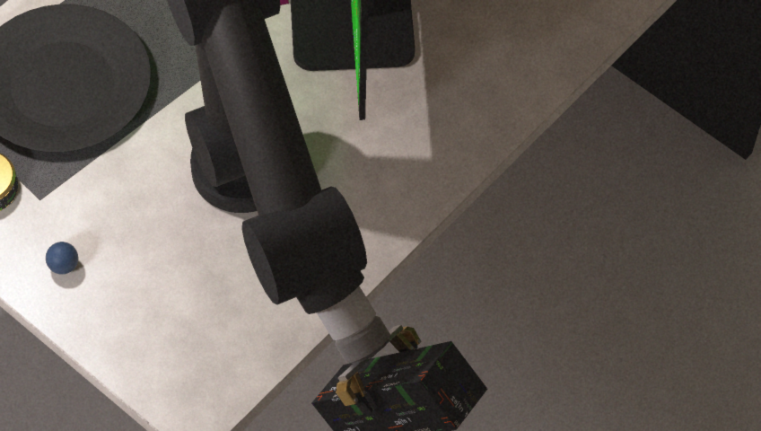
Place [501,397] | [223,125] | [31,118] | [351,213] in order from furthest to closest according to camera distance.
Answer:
[501,397] > [31,118] > [223,125] > [351,213]

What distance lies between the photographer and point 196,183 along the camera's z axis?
113.53 inches

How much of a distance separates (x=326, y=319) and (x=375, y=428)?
0.153 m

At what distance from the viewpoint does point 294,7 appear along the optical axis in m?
3.051

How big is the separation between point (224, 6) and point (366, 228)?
437mm

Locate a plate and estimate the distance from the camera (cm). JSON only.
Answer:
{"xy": [69, 77], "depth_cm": 299.0}

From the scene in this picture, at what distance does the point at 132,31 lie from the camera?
3010 mm

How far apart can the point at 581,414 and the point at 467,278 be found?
0.329m

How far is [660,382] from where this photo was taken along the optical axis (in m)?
3.798

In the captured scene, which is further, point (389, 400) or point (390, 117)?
point (390, 117)

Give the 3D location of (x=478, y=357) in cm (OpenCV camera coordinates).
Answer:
(17.3, 25.0, 381.6)

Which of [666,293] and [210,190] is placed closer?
[210,190]

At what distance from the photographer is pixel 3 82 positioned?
298.0cm

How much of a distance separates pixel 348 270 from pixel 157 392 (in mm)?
380

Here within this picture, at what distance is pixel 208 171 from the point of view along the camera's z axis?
2.837 m

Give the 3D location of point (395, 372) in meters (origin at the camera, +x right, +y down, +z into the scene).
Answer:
(0.017, 0.183, 2.531)

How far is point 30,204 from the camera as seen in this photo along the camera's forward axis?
289.0 centimetres

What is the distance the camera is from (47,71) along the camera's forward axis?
2.995 metres

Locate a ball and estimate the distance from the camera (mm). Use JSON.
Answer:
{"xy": [61, 258], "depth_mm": 2803}
